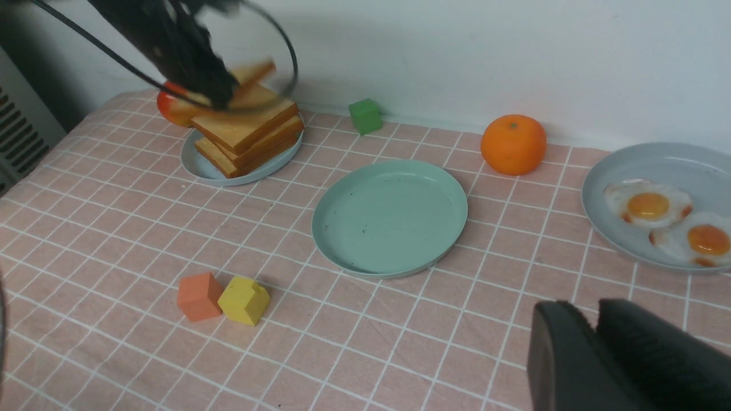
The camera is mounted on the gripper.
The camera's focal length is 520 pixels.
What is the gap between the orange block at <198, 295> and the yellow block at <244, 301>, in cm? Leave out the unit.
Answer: 1.3
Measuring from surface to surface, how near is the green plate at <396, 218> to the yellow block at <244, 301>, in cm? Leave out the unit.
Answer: 8.1
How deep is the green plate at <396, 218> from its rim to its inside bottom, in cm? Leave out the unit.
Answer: 1.3
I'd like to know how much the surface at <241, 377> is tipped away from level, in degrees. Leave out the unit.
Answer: 0
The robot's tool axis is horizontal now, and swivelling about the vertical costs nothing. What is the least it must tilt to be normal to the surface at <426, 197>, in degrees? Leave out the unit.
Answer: 89
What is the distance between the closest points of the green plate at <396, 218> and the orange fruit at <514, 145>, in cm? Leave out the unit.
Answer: 4.4
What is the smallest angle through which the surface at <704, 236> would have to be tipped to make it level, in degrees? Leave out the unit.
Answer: 1
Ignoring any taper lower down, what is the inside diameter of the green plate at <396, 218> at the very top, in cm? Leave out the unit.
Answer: 17.5
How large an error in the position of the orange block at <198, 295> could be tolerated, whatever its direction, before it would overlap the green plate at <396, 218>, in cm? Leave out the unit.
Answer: 11.6
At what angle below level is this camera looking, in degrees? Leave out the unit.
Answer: 43
